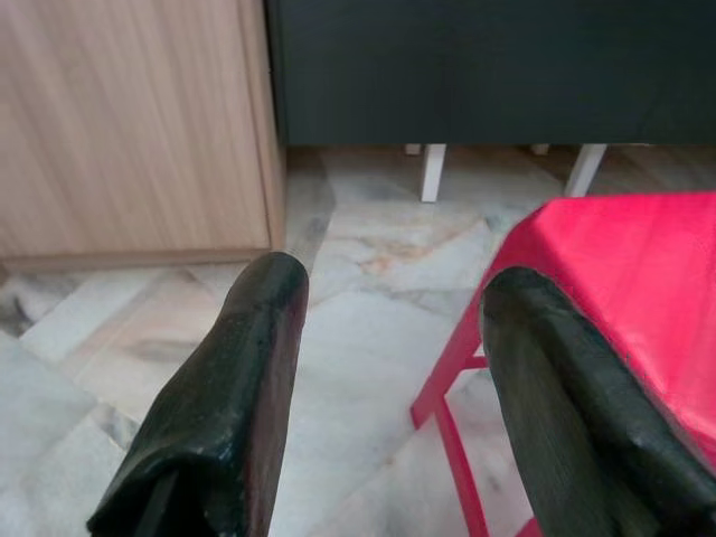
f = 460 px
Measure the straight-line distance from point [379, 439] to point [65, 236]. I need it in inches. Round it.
About 26 in, straight-line.

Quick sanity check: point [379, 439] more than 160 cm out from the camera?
Nope

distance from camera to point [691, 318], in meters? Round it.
0.32 m, roughly.

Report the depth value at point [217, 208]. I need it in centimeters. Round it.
Maybe 82 cm.

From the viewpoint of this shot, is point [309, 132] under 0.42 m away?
Nope

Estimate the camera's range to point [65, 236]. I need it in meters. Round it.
Roughly 0.83 m from the viewpoint.

